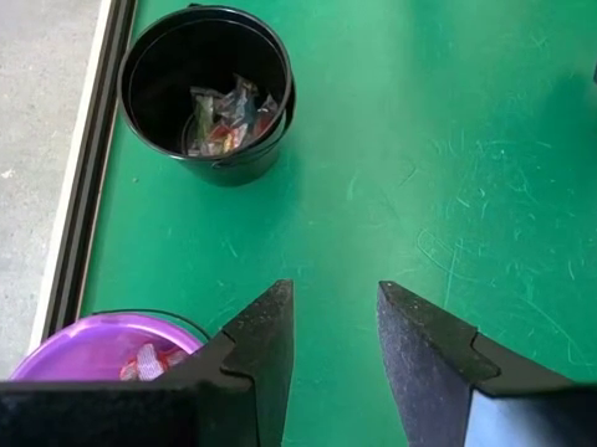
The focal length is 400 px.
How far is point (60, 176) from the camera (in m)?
1.33
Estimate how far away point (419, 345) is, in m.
0.08
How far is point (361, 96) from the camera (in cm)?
45.2
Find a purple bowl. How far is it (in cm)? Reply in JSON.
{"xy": [86, 353], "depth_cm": 29.5}
